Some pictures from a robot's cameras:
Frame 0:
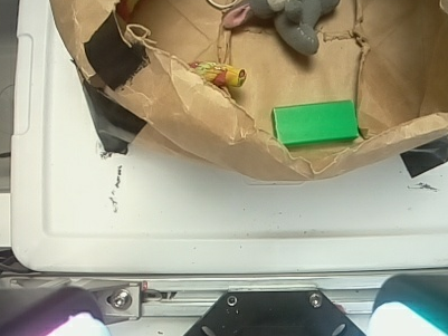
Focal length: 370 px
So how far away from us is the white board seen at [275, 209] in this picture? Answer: 10.9 inches.
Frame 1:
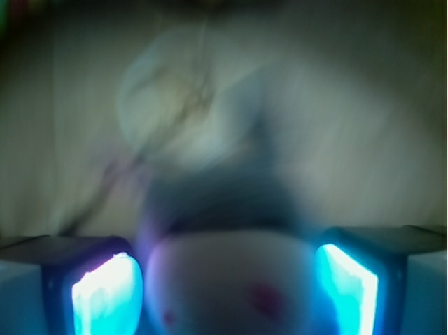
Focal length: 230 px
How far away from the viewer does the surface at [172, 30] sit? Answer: 3.1 inches.
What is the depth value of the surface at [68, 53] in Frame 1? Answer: 3.1 inches.
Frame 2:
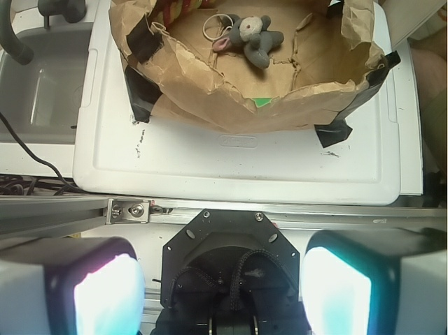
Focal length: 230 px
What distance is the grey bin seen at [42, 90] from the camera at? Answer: 13.6 inches.
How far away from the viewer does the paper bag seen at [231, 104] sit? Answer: 6.3 inches.
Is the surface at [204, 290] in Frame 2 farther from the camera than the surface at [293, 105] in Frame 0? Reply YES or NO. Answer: NO.
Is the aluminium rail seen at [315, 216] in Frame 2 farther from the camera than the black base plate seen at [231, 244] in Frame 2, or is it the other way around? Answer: The aluminium rail.
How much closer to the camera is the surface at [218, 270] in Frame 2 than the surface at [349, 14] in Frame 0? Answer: 4.0 inches.
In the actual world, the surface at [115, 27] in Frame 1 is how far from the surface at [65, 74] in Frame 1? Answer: 1.0 inches.
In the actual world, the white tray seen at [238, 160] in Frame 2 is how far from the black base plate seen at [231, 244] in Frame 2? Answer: 4.5 inches.
